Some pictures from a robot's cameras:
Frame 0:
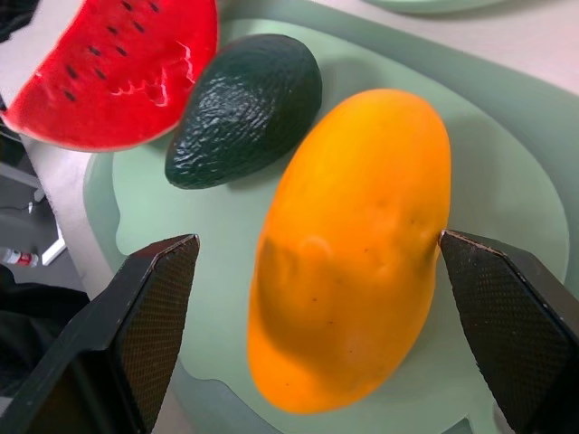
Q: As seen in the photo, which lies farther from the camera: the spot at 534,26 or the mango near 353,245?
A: spot at 534,26
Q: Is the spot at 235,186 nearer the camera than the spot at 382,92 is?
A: no
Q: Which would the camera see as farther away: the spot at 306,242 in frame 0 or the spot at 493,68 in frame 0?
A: spot at 493,68 in frame 0
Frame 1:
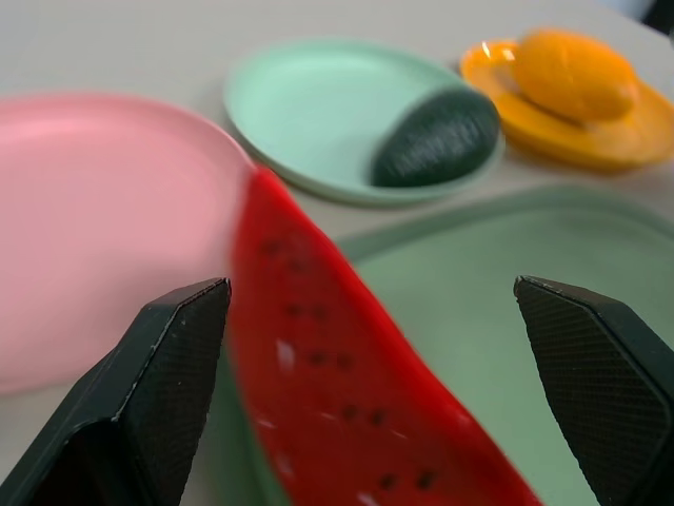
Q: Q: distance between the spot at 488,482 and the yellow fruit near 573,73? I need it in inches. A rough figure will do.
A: 13
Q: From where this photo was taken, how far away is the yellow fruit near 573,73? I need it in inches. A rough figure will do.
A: 13
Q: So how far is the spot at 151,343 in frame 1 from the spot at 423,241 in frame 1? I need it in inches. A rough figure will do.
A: 7
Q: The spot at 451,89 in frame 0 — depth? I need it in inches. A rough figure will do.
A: 6
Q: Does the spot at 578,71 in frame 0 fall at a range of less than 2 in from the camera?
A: no
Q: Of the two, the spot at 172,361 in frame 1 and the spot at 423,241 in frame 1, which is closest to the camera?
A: spot at 172,361 in frame 1
